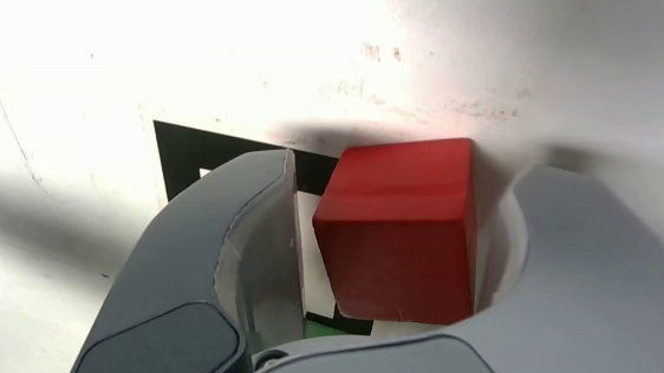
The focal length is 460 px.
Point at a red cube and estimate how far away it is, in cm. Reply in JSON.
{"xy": [394, 217], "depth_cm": 11.5}
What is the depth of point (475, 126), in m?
0.137
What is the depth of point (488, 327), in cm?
6.4
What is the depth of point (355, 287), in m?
0.132
